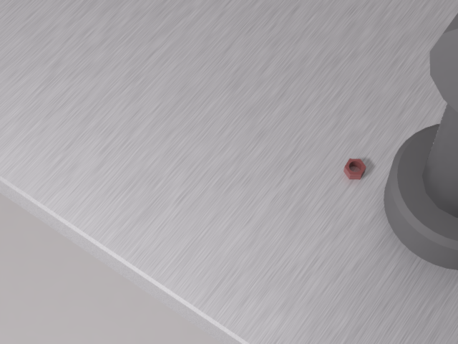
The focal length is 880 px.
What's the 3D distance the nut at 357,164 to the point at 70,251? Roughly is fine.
33 in
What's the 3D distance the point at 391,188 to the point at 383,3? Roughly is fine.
7 in
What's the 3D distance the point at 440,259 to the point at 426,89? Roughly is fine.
6 in
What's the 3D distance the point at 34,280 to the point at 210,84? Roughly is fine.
31 in
